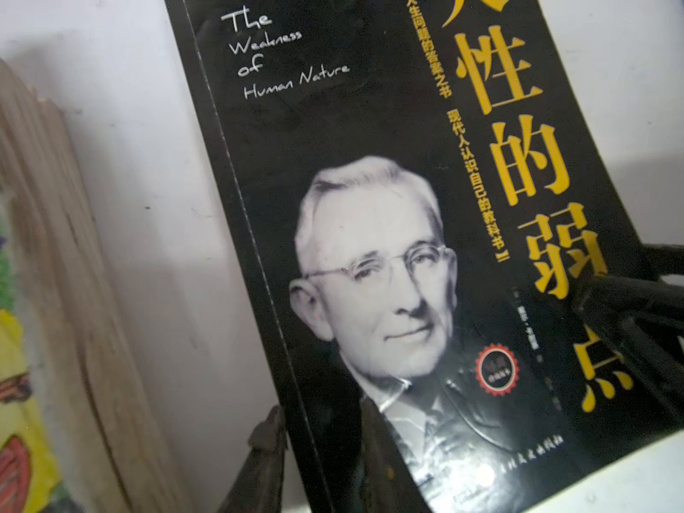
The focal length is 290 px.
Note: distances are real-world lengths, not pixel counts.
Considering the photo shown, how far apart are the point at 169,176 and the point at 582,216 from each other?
167 mm

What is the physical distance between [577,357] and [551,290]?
2.4 cm

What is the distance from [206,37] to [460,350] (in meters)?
0.147

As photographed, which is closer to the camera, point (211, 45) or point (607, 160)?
point (211, 45)

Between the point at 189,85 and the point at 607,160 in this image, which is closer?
the point at 189,85

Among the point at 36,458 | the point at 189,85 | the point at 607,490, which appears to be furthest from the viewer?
the point at 607,490

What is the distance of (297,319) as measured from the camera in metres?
0.098

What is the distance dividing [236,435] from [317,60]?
0.453 ft

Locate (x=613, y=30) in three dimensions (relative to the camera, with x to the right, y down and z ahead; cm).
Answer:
(13.7, -10.8, 15.6)

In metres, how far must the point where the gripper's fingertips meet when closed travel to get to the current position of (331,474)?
0.019

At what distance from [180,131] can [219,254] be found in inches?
1.98

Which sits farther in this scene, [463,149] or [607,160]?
[607,160]

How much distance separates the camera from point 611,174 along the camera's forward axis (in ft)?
0.489

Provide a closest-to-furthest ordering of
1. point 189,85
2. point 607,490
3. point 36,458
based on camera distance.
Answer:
point 36,458
point 189,85
point 607,490

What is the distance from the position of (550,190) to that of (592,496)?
4.68 inches

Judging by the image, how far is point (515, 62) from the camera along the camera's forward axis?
12.7 centimetres

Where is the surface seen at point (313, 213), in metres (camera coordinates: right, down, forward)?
(-0.011, -0.015, 0.103)

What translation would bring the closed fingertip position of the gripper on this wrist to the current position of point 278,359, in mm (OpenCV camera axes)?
(-14, -17, 2)

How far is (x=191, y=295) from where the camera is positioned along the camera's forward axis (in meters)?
0.106

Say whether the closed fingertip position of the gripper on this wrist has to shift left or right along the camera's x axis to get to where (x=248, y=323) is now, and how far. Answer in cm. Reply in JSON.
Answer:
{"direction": "left", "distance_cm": 2.9}

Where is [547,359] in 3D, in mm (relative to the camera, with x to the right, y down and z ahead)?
(75, 36, 112)

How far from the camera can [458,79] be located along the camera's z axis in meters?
0.121

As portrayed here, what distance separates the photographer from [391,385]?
0.330ft

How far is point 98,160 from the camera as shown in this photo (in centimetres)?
10.4

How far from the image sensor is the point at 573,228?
0.122 meters

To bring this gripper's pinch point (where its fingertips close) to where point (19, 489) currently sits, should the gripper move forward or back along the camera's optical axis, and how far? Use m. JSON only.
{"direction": "back", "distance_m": 0.031}

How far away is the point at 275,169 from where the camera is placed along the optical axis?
0.104 metres
